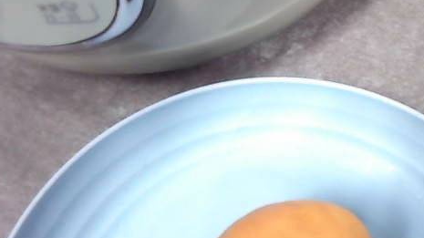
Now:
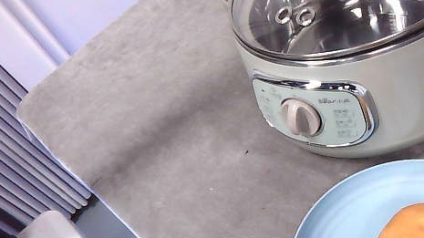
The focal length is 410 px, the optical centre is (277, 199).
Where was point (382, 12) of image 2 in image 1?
out of view
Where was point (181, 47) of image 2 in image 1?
out of view
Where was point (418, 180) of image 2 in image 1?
[271, 123]
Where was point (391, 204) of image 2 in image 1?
[219, 182]
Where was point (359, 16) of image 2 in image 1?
out of view
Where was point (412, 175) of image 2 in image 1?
[259, 114]
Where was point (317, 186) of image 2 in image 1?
[58, 142]
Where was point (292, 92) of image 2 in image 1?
out of view
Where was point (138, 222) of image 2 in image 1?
out of view
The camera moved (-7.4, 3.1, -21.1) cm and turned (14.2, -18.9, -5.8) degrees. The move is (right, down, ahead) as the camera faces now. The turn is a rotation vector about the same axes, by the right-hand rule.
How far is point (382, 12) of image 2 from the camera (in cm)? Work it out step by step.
In image 1: out of view, so can't triangulate
Estimated depth ≈ 45.5 cm
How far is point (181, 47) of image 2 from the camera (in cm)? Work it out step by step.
In image 1: out of view, so can't triangulate
Estimated depth ≈ 64.9 cm
